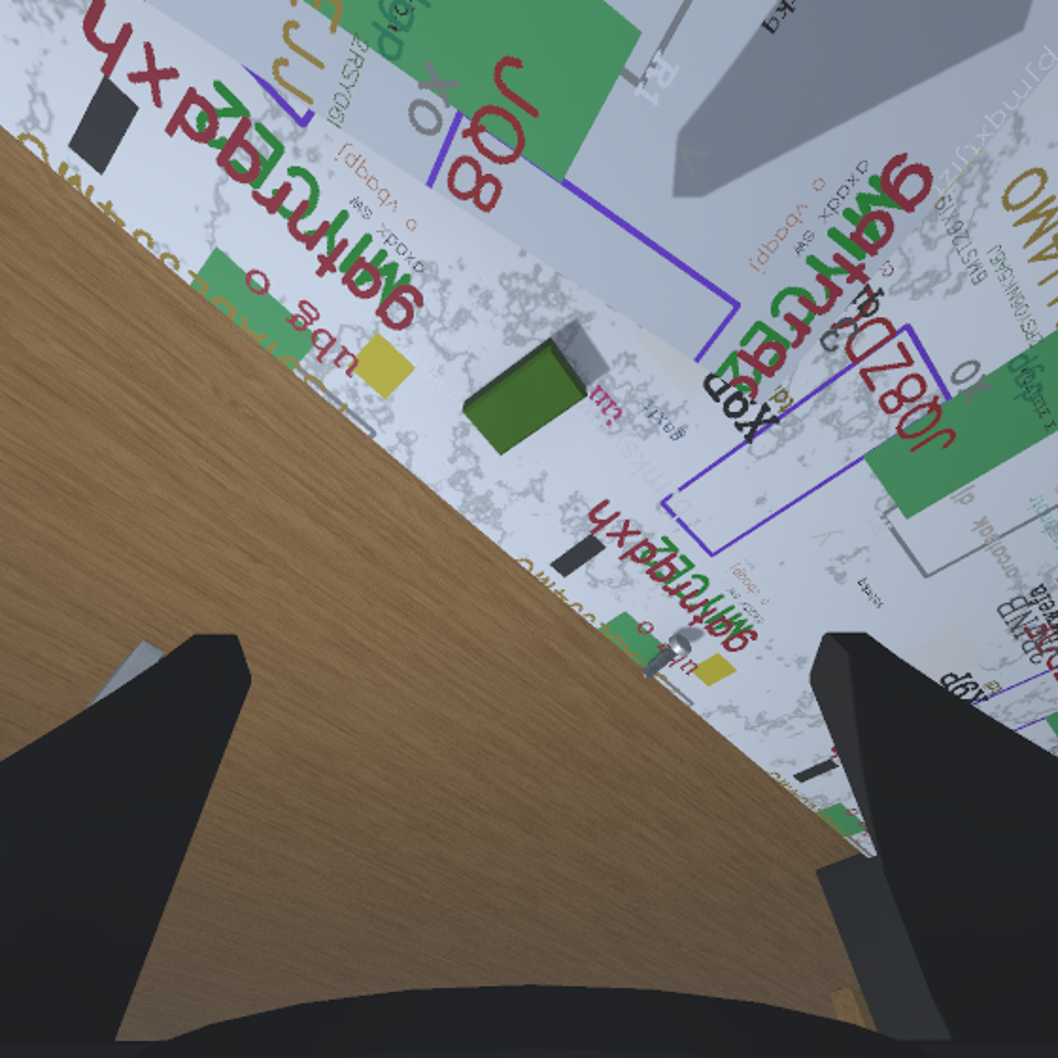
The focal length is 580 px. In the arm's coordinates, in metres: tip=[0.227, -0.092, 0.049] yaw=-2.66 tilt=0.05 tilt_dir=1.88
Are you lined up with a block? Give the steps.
Block: at (526, 397)
Going straight down, the gripper lands at: (532, 402)
Error right in the picture: about -0.001 m
Error up in the picture: about 0.002 m
Picture right, in the arm's axes = (cos(yaw), sin(yaw)) = (cos(-2.66), sin(-2.66)) = (-0.886, -0.463)
Picture up, in the arm's axes = (-sin(yaw), cos(yaw)) = (0.463, -0.886)
Move = error right * picture right + error up * picture up = -0.001 * (-0.886, -0.463) + 0.002 * (0.463, -0.886) = (0.002, -0.001) m
New position = tip + move = (0.227, -0.092) + (0.002, -0.001) = (0.229, -0.093) m
Distance to move = sqrt(0.002^2 + (-0.001)^2) = 0.002 m
Lined up (within 0.02 m)? 0.002 < 0.02, so yes
